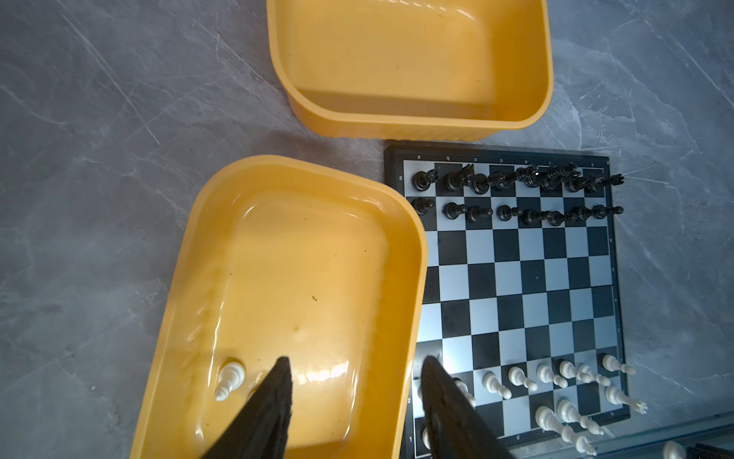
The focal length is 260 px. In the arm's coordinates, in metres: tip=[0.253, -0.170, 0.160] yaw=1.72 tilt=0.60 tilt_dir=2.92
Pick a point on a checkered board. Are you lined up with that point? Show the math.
Checkered board: at (521, 297)
Going straight down, the gripper lands at: (316, 300)
Error right in the picture ≈ 0.212 m
Error up in the picture ≈ -0.005 m
Picture right, in the arm's axes = (cos(yaw), sin(yaw)) = (cos(1.72), sin(1.72)) = (-0.149, 0.989)
Picture up, in the arm's axes = (-sin(yaw), cos(yaw)) = (-0.989, -0.149)
Move = error right × picture right + error up × picture up = 0.212 × (-0.149, 0.989) + (-0.005) × (-0.989, -0.149) = (-0.027, 0.210) m
Goal = tip + move = (0.253, -0.170) + (-0.027, 0.210) = (0.226, 0.040) m
Length of the move = √((-0.027)² + 0.210²) = 0.212 m
Lined up (within 0.02 m)? 0.212 ≥ 0.02, so no
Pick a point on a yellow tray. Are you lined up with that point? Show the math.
Yellow tray: at (299, 278)
Going straight down, the gripper lands at: (316, 300)
Error right in the picture ≈ -0.015 m
Error up in the picture ≈ 0.018 m
Picture right, in the arm's axes = (cos(yaw), sin(yaw)) = (cos(1.72), sin(1.72)) = (-0.149, 0.989)
Picture up, in the arm's axes = (-sin(yaw), cos(yaw)) = (-0.989, -0.149)
Move = error right × picture right + error up × picture up = -0.015 × (-0.149, 0.989) + 0.018 × (-0.989, -0.149) = (-0.016, -0.018) m
Goal = tip + move = (0.253, -0.170) + (-0.016, -0.018) = (0.237, -0.188) m
Length of the move = √((-0.016)² + (-0.018)²) = 0.024 m
Lined up (within 0.02 m)? 0.024 ≥ 0.02, so no
